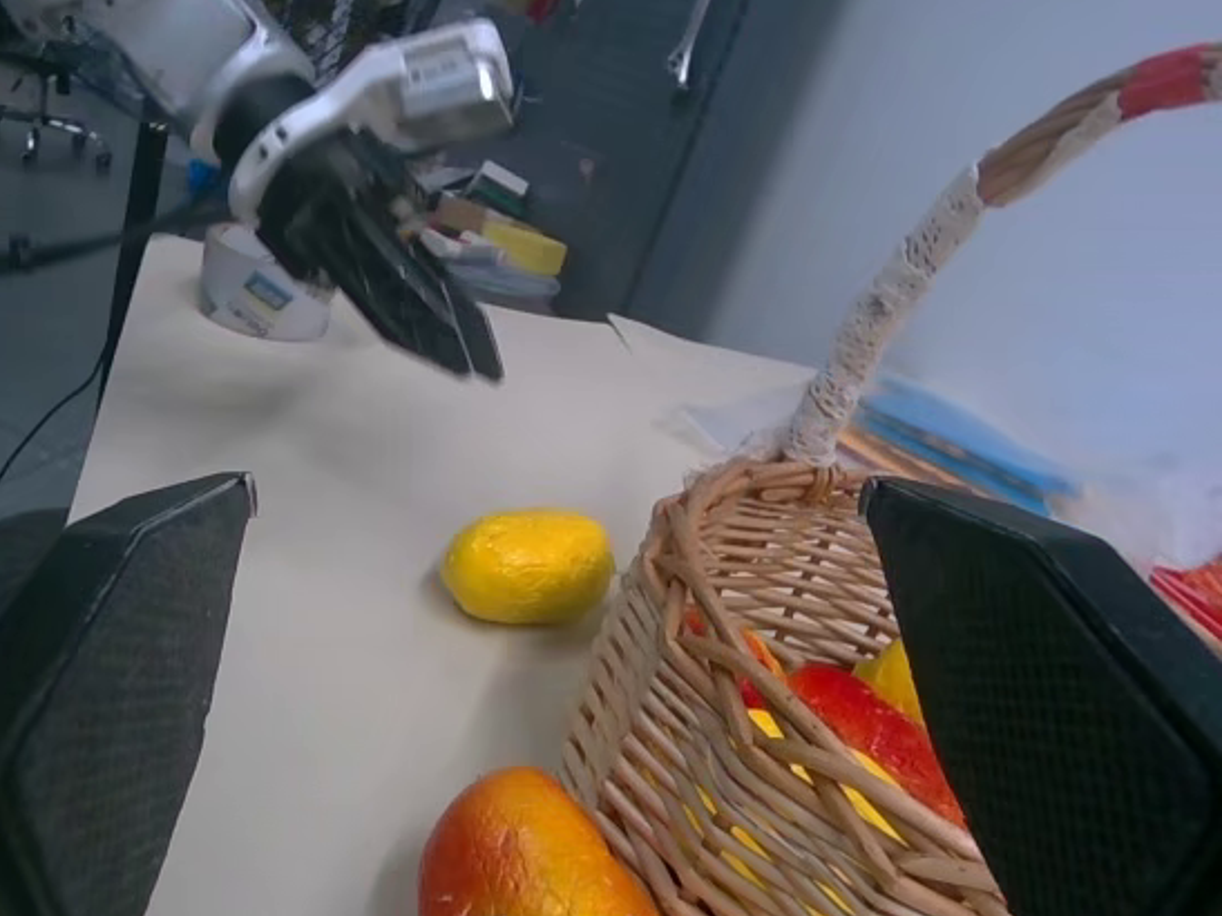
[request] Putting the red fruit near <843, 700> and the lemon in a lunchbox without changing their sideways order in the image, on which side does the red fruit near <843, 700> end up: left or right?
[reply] right
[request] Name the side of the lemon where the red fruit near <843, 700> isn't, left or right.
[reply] left
